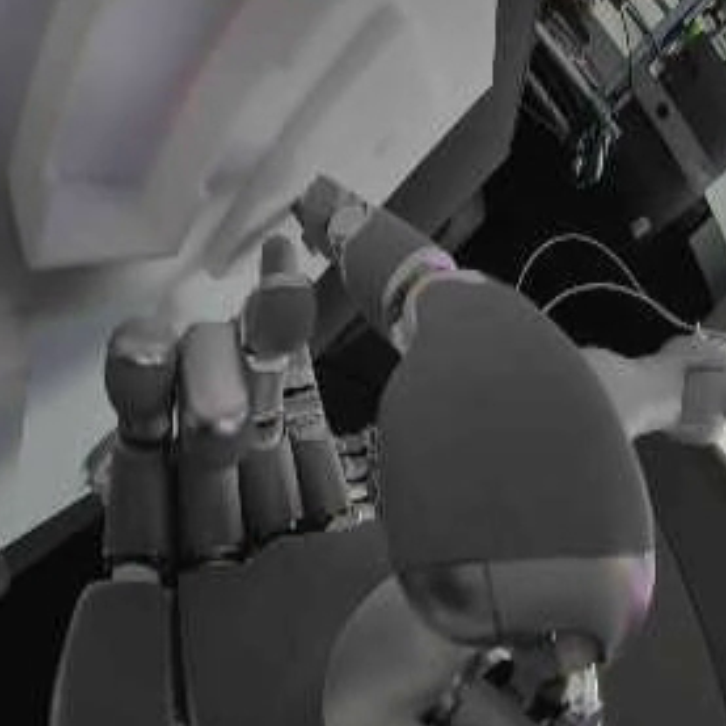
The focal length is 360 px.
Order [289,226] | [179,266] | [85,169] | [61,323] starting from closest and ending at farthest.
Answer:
[85,169], [61,323], [179,266], [289,226]

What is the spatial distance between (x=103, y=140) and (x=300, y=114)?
6.6 centimetres

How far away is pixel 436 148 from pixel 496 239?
2614 millimetres

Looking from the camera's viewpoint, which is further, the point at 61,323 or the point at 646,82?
the point at 646,82

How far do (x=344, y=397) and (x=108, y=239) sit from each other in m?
1.10

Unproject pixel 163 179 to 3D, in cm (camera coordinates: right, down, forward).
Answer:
(-5.6, -4.0, 8.4)

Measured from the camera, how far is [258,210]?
4.97 inches

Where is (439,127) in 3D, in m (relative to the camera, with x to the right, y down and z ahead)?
(0.053, -0.128, 0.214)

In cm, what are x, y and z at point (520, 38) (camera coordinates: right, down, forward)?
(11.3, -18.0, 18.9)

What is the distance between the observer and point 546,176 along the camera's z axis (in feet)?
7.51

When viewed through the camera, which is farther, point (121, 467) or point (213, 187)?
point (213, 187)

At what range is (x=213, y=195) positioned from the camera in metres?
0.11

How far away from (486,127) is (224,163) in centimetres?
31.4

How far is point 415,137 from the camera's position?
197mm

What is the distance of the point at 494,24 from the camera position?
144 millimetres

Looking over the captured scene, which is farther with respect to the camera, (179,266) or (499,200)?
(499,200)

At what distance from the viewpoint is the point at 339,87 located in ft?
0.34

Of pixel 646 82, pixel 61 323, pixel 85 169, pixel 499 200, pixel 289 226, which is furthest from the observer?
pixel 499 200

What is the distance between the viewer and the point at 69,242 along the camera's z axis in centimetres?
7.2

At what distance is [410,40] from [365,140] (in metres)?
0.04

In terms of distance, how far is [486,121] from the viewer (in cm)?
30.7

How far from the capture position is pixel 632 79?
0.70m

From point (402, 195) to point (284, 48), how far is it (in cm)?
22.7
